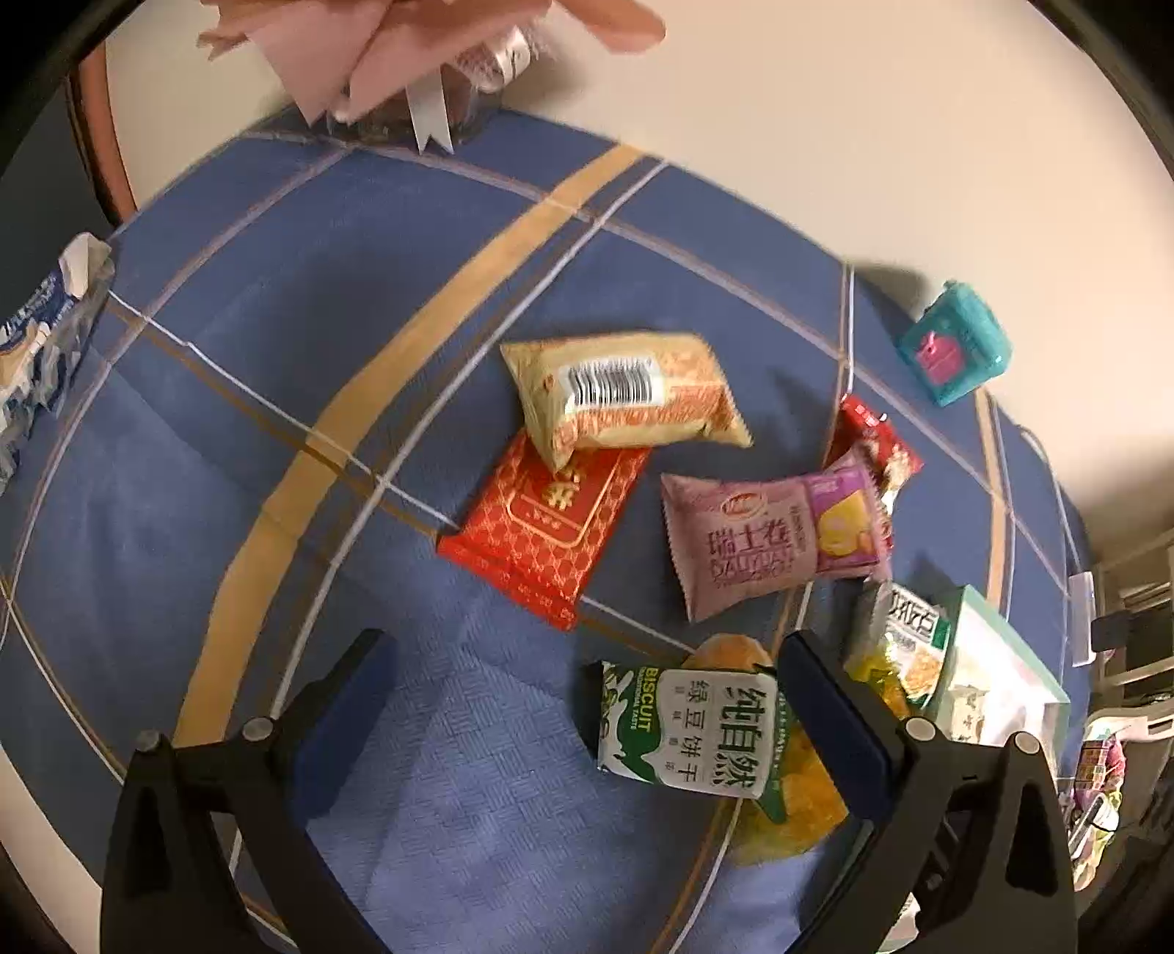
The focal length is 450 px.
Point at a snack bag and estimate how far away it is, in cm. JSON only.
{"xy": [642, 389], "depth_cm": 16.5}
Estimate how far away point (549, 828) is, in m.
0.141
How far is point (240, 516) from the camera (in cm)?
15.2
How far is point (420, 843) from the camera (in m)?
0.128
